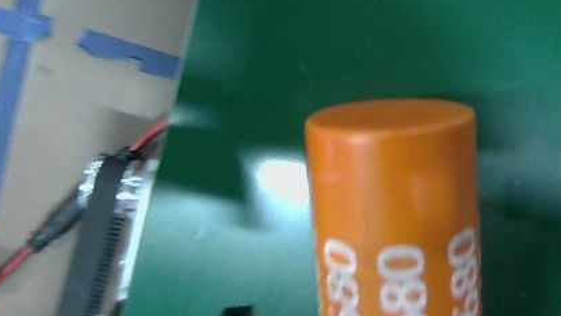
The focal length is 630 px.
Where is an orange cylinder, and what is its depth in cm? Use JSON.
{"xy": [389, 162], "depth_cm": 15.8}
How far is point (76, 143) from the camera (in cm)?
27.1
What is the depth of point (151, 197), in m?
0.203
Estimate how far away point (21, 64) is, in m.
0.264
